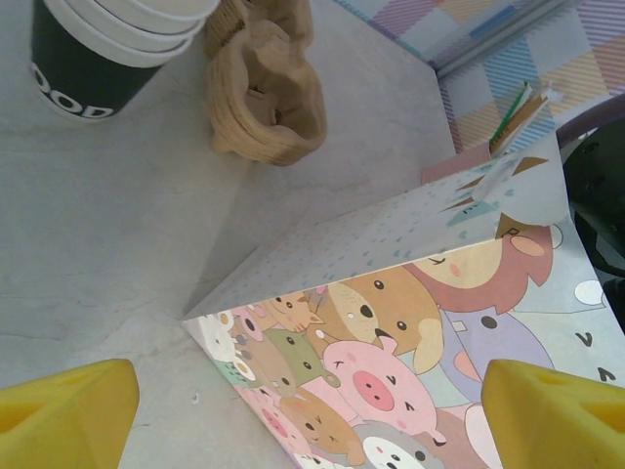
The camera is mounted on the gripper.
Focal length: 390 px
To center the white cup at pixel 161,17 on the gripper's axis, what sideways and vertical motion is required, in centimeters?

The gripper should go 7.4 centimeters to the left and 8.8 centimeters up.

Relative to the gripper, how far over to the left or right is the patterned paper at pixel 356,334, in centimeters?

2.4 centimeters to the right or so.

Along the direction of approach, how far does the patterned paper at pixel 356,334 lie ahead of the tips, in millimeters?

Estimated 79 millimeters.

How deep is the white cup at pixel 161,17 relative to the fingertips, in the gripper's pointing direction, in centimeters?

The white cup at pixel 161,17: 15.5 centimeters.

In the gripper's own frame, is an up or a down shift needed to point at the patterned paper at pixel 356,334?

Move down.

